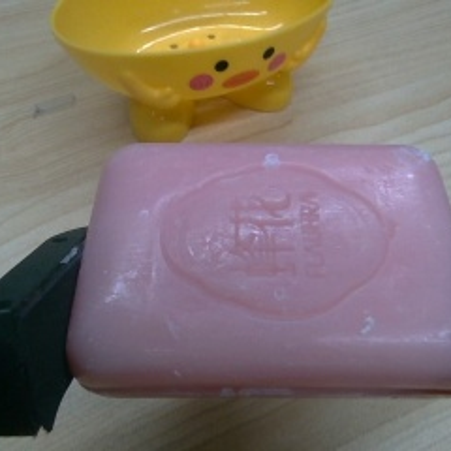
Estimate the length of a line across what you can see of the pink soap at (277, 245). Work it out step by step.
True span ≈ 5.0 cm
Opposite edges: (277, 147), (277, 395)
Span in the image = 395 - 147 = 248 px
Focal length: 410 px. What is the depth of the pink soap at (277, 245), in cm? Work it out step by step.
Depth = focal length · true span / span in the image = 410 · 5.0 / 248 = 8.3 cm
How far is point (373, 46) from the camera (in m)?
0.250
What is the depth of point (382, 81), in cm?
23.4
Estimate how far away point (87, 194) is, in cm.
18.3
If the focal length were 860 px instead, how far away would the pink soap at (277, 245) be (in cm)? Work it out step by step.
Depth = focal length · true span / span in the image = 860 · 5.0 / 248 = 17.3 cm
